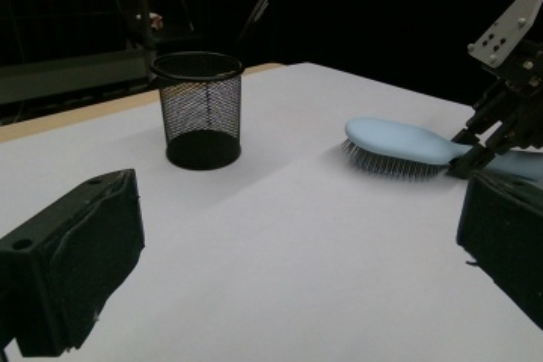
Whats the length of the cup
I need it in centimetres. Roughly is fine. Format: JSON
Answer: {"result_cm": 13}
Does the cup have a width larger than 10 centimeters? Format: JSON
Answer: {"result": false}
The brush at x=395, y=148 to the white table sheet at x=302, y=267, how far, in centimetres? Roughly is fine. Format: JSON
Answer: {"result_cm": 16}
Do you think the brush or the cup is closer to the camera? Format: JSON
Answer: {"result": "cup"}
